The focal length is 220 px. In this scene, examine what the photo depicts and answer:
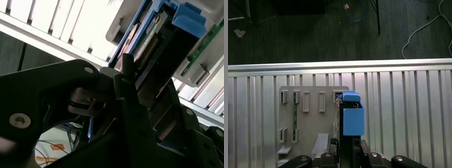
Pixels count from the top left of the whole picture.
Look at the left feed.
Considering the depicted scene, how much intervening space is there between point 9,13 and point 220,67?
40.9cm

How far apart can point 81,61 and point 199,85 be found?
0.35 metres

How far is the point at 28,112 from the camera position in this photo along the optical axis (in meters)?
0.08

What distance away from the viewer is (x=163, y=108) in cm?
12.9

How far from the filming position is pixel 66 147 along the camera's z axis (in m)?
1.50

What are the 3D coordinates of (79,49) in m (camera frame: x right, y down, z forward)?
(-0.061, -0.066, 0.435)

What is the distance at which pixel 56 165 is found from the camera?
0.07 metres

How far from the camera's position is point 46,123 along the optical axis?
10.0 centimetres

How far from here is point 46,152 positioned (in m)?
1.55

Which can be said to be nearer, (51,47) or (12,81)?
(12,81)

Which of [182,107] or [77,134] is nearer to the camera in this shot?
[182,107]

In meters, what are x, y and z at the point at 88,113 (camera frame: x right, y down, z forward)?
(-0.012, 0.015, 0.112)

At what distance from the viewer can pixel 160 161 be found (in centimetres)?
7.6

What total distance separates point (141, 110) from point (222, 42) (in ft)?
1.17

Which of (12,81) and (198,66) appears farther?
(198,66)

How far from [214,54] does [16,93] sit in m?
0.39

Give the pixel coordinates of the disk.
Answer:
(146, 31)

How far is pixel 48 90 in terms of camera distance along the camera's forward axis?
0.09 metres
